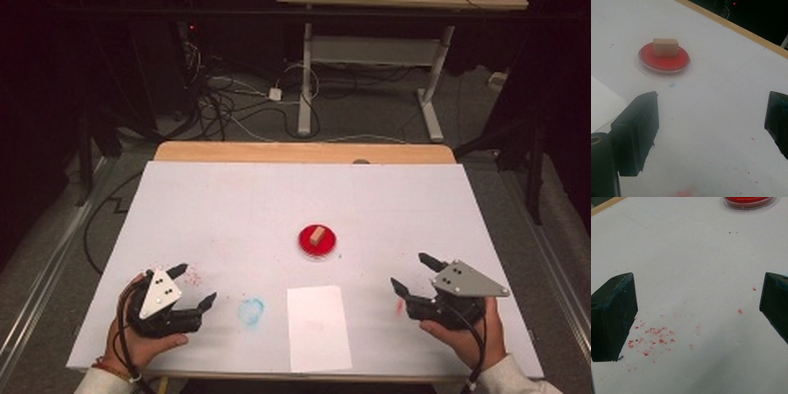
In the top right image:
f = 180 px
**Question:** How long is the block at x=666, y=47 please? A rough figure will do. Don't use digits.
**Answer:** four centimetres

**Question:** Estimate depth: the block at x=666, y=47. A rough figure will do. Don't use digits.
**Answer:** twenty-six centimetres

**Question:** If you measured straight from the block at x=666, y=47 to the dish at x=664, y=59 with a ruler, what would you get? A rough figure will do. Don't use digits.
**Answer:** two centimetres

